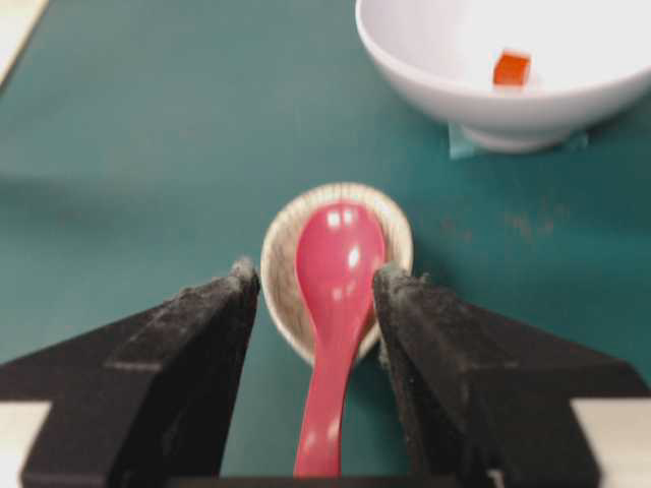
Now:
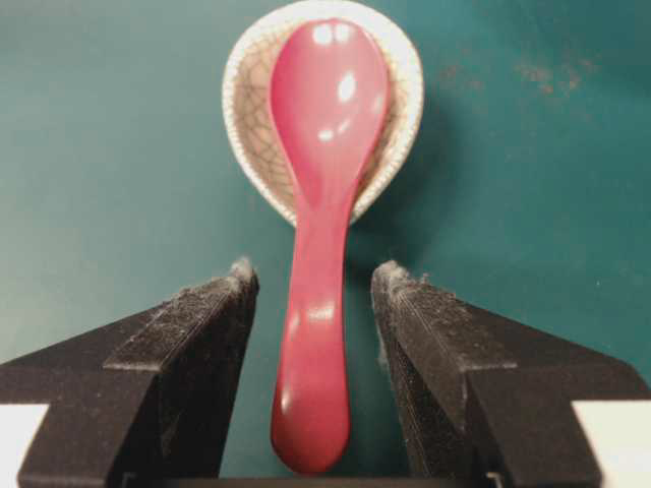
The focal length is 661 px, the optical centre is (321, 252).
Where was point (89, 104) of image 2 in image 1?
[165, 276]
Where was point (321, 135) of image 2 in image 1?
[335, 295]
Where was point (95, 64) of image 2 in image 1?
[170, 244]
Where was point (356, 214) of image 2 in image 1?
[360, 354]
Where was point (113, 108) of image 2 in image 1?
[183, 278]
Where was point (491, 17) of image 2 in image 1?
[480, 178]
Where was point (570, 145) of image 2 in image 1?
[545, 282]
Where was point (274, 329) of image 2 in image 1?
hidden
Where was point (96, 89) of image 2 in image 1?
[170, 264]
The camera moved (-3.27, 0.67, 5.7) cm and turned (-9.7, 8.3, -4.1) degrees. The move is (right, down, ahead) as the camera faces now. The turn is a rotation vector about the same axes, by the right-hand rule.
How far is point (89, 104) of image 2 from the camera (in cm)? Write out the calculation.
Same point in image 1: (165, 276)
Lens distortion: small
Without the rotation = (165, 276) rotated by (9.7, -8.3, 4.1) degrees = (60, 146)
Parallax in y = 146 - 104 = 42 px
Pixels from centre = 146 - 252 = -106 px
Depth = (focal length * move down - pixels from centre * move ahead) / parallax = (661 * 0.67 - (-106) * 5.7) / 42 = (442.87 - (-604.2)) / 42 = 1047.07 / 42 = 24.9 cm
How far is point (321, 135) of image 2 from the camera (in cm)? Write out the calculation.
Same point in image 1: (335, 295)
Lens distortion: small
Without the rotation = (335, 295) rotated by (9.7, -8.3, 4.1) degrees = (239, 180)
Parallax in x = 239 - 321 = -82 px
Pixels from centre = 239 - 321 = -82 px
Depth = (focal length * move right - pixels from centre * move ahead) / parallax = (661 * (-3.27) - (-82) * 5.7) / (-82) = (-2161.47 - (-467.4)) / (-82) = -1694.07 / (-82) = 20.7 cm
